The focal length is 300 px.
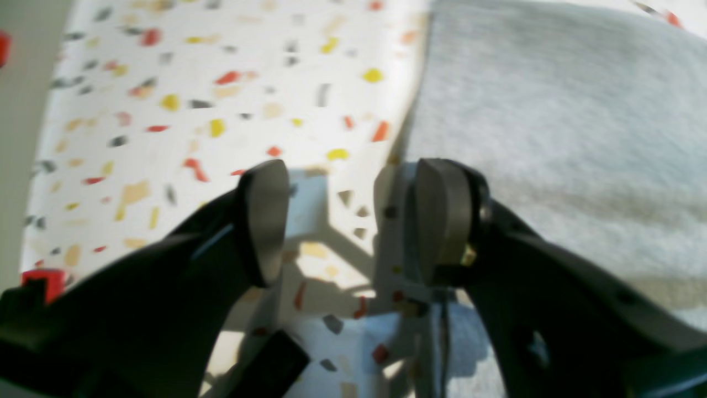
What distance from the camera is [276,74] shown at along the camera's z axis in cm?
18.2

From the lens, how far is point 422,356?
0.470 ft

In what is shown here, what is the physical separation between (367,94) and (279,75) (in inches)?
2.21

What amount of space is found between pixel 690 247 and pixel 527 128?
8.9 cm

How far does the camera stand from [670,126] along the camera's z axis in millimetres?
144

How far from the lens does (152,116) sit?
0.616 feet

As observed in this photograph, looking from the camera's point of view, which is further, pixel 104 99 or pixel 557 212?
pixel 104 99

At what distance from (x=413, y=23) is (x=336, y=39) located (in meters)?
0.046

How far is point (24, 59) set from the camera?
0.210 meters

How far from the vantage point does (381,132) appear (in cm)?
16.7

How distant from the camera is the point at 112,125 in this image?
0.190 meters

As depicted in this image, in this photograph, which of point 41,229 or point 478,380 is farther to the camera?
point 41,229

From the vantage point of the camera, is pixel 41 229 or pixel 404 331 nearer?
pixel 404 331

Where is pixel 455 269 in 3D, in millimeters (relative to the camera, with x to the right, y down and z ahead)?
(27, 19, 84)

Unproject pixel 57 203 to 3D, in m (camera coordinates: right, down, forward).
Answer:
(-0.189, 0.001, 0.185)

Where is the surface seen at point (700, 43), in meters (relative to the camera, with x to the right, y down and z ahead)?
(0.173, -0.081, 0.148)

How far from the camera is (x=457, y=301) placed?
0.476ft

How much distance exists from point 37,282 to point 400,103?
23.9cm

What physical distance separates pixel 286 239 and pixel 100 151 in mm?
137

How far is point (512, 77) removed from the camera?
6.34 inches

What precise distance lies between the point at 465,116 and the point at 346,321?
0.407ft
